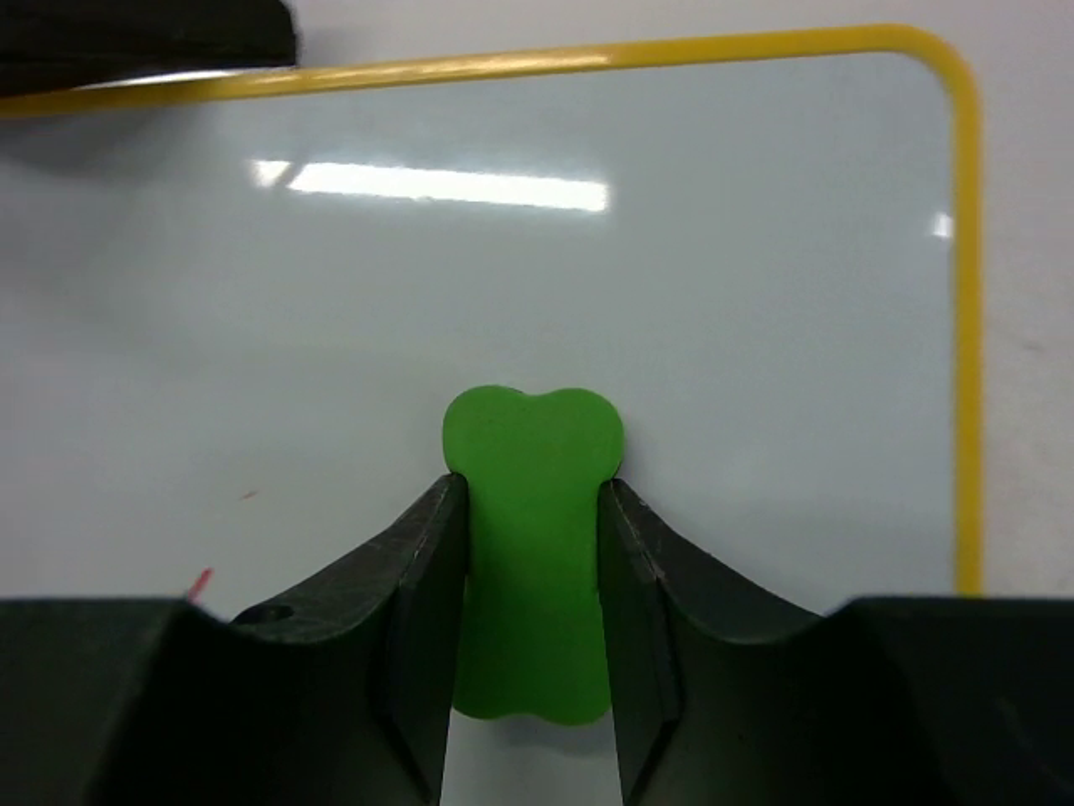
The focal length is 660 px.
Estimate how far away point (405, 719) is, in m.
0.079
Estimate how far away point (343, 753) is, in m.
0.062
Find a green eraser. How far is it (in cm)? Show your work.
Location: (534, 457)
Endpoints: (522, 712), (535, 397)
Span in the image = √((535 − 522)² + (712 − 397)²) = 315 px
Physical span ≈ 6.6 cm
Distance = focal length × physical span / span in the image = 660 × 6.6 / 315 = 13.8 cm
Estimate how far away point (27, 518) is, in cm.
17.1
